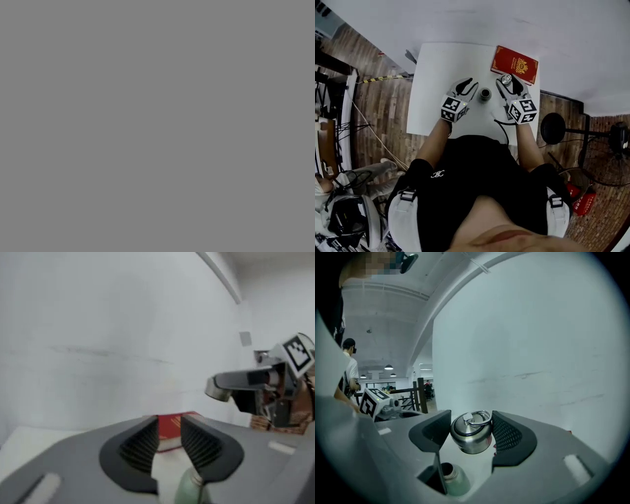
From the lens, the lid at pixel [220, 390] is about 155 mm away.
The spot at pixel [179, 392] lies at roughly 561 mm from the camera.
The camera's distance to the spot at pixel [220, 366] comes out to 803 mm.
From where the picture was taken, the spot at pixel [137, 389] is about 432 mm away.
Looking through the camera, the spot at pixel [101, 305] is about 302 mm away.
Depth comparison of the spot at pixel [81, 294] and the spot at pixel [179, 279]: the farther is the spot at pixel [179, 279].
